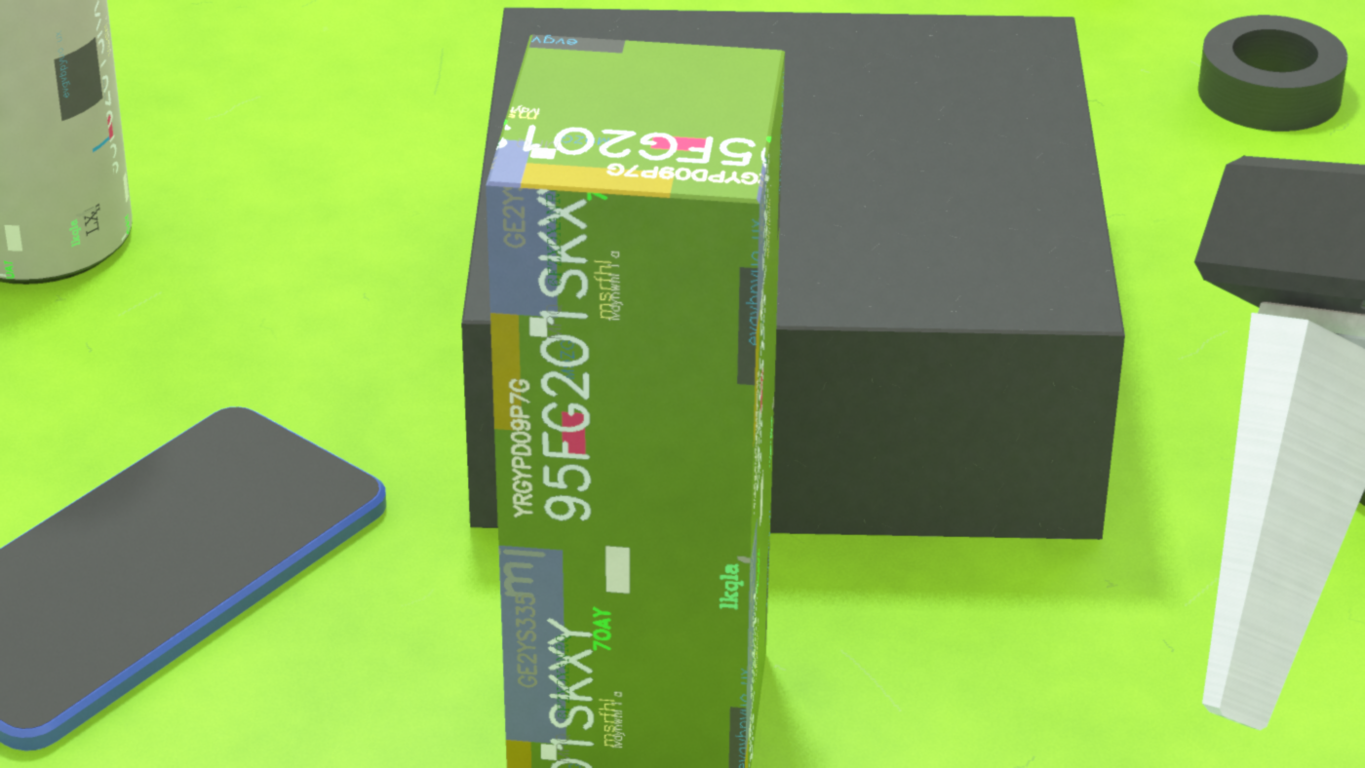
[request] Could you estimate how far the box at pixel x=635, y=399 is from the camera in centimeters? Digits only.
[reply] 79.0
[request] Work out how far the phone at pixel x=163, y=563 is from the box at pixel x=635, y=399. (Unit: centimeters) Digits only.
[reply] 22.2
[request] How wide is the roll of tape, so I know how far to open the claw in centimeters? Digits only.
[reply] 5.3
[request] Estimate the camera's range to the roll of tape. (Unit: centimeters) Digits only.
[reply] 116.5
